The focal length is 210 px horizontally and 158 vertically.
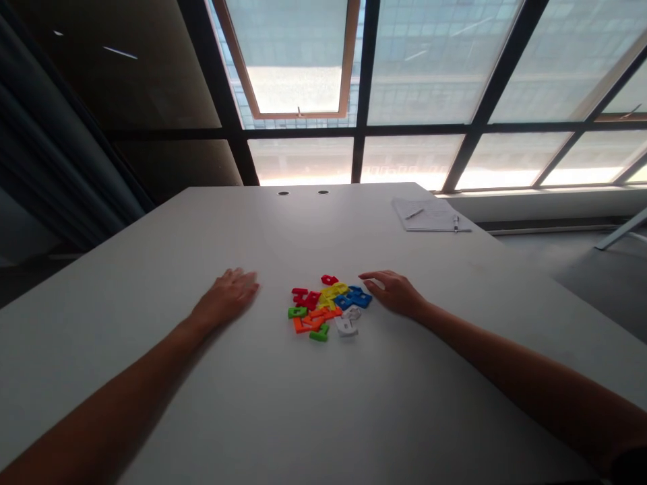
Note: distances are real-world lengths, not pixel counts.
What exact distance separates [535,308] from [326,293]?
16.93 inches

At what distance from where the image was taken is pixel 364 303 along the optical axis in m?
0.43

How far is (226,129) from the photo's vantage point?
135.2cm

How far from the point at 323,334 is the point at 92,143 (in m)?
1.92

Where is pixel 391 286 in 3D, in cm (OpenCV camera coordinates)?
(13.1, 11.4, 40.4)

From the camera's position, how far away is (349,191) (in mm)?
1040

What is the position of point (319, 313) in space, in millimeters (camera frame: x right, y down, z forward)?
(-7, 186, 413)

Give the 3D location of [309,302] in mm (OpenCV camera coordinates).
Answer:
(-28, 167, 439)

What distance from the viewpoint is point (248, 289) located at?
17.97 inches

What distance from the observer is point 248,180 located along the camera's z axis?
1670 mm

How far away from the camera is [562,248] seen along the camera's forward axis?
172.4 cm

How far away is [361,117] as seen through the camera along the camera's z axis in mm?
1334

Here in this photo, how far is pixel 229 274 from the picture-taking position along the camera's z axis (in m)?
0.50

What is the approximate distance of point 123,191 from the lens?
4.903ft

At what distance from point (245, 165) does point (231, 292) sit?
4.802 ft
